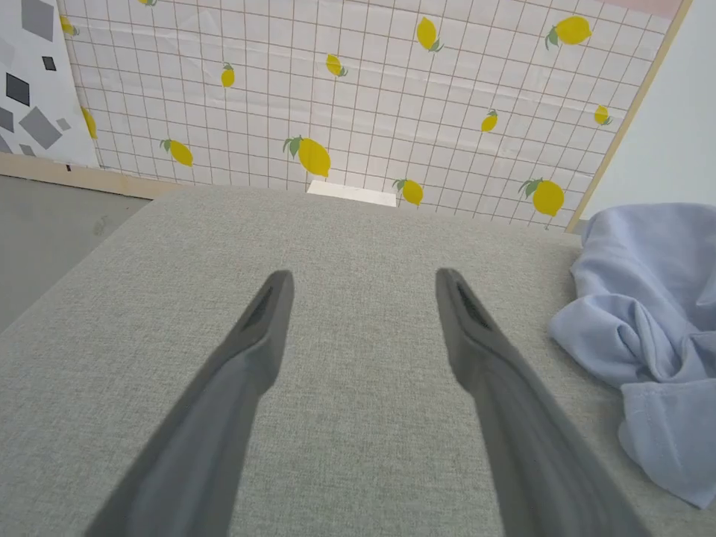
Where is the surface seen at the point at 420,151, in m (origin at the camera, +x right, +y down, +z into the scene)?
(0.136, -0.262, 0.812)

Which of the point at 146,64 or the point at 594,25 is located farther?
the point at 146,64

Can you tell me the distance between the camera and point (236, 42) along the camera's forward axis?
0.702 m

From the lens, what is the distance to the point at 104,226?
0.829m

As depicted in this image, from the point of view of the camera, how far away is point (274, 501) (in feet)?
0.529

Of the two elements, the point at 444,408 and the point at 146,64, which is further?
the point at 146,64

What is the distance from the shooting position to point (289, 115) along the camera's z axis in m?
0.785

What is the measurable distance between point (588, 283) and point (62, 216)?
1.046 m

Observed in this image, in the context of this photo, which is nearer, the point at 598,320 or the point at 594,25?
the point at 598,320

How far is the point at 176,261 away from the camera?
281 mm

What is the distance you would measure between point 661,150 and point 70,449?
1255 mm

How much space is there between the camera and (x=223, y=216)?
1.099ft

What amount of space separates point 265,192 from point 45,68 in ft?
2.512

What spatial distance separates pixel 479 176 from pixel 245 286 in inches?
27.98

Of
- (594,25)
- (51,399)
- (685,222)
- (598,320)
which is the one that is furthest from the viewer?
(594,25)

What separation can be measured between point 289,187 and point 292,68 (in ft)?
0.865

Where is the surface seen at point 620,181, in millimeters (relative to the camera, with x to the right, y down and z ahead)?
(710, -236, 992)

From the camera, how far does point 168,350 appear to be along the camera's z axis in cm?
21.9

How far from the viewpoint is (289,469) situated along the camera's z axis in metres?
0.173

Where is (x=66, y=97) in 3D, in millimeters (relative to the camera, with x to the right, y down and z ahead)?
(-655, -385, 777)

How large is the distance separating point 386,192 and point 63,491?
798 millimetres

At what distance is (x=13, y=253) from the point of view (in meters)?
0.727

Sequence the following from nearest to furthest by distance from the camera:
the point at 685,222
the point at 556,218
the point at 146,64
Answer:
the point at 685,222 → the point at 146,64 → the point at 556,218
